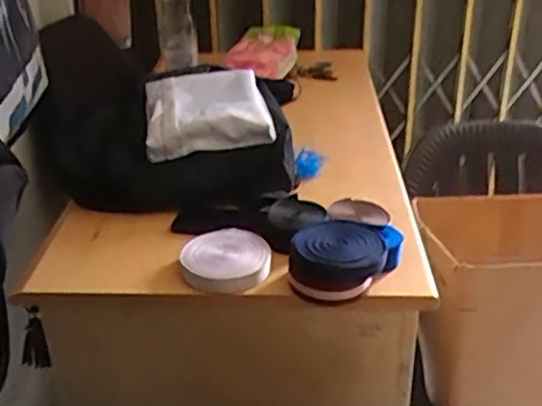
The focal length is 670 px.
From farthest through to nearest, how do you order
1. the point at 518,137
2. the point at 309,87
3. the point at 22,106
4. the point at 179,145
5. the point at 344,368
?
the point at 518,137, the point at 309,87, the point at 22,106, the point at 179,145, the point at 344,368

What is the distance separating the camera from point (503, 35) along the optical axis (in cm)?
215.9

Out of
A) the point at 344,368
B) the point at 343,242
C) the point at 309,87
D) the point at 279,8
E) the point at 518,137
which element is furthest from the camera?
the point at 518,137

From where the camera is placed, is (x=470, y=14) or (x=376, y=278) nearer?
(x=376, y=278)

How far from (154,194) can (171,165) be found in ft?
0.188

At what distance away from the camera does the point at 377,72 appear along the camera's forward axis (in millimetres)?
2106

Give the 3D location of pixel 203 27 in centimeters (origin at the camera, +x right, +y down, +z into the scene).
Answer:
(-20.2, -52.6, 200.0)

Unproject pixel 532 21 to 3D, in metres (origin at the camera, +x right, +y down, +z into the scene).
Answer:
(0.815, -0.567, 2.128)

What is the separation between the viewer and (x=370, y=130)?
177.1 cm

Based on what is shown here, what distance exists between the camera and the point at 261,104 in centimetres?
117.7

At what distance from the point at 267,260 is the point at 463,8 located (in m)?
1.513

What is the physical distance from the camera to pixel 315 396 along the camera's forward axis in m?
0.972

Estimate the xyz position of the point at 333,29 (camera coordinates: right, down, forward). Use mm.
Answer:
(190, -532, 2060)

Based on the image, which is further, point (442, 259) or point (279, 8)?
point (279, 8)

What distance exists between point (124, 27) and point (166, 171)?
98.8cm

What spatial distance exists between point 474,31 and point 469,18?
4.3 cm

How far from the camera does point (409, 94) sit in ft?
7.136

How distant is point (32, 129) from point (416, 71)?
4.332ft

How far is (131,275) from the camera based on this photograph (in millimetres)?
1009

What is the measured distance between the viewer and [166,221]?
1.075 m

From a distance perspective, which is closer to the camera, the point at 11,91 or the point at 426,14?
the point at 11,91

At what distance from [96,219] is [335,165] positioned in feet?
2.426

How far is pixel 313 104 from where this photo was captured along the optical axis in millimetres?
1661
